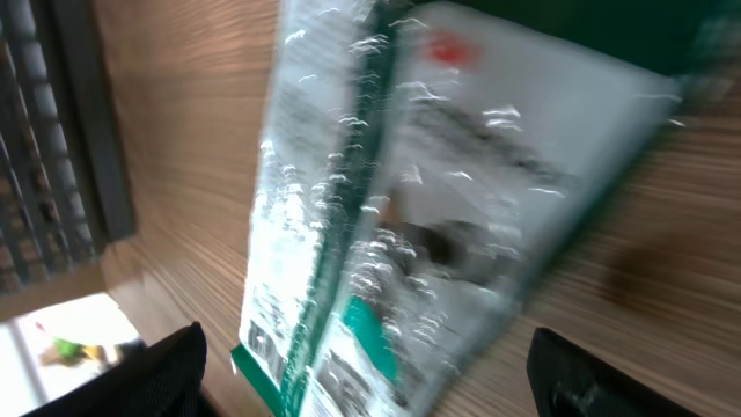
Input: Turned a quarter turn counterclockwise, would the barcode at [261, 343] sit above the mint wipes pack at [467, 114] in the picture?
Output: no
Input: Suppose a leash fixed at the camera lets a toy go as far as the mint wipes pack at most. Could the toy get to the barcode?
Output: no
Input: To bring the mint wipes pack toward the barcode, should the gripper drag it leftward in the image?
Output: yes
